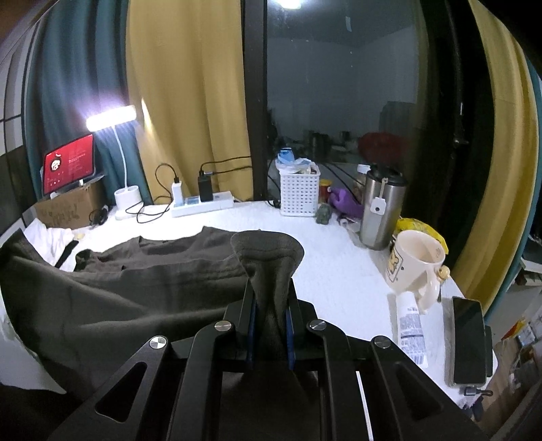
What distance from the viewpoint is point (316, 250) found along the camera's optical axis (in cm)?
40.7

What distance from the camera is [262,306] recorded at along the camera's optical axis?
0.10 metres

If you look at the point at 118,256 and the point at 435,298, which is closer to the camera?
the point at 435,298

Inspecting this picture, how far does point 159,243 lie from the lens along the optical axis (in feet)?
1.36

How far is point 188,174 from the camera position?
1.858 ft

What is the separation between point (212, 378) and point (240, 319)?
3.4cm

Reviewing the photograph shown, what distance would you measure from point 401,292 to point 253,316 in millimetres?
306

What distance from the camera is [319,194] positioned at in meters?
0.57

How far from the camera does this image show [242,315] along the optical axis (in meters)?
0.09

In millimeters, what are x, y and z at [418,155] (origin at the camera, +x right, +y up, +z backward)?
(647, 326, -686)

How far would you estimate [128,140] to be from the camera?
1.546 ft

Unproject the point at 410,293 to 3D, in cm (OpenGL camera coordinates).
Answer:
(20.9, -9.2, -24.6)

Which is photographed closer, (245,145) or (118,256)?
(118,256)

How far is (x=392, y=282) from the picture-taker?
30.0 centimetres

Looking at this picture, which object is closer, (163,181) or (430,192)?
(163,181)

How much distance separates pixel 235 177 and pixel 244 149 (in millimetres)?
94

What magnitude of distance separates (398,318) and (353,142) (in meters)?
0.63

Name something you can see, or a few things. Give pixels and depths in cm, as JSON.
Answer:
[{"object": "mug", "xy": [415, 267], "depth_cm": 25.3}, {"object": "table", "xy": [338, 271], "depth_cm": 35.3}]
